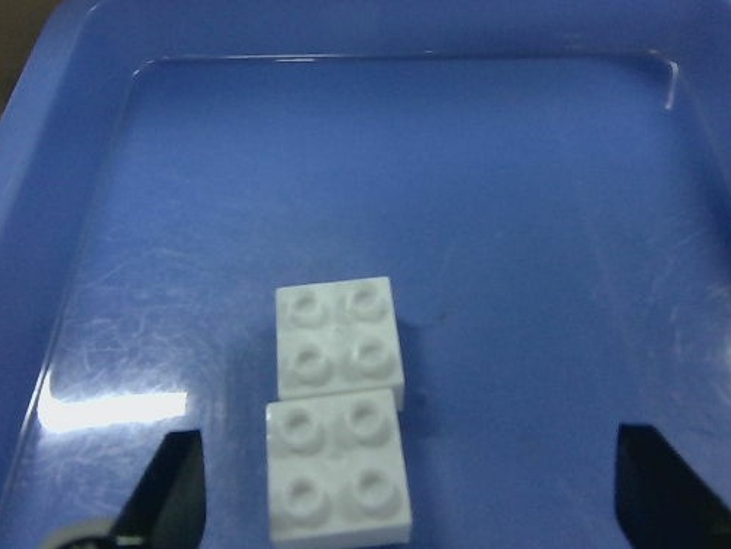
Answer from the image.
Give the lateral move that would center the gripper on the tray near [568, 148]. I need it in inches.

Should be 2.6 inches right.

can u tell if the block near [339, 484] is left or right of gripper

The answer is left.

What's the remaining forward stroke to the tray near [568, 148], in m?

0.092 meters forward.

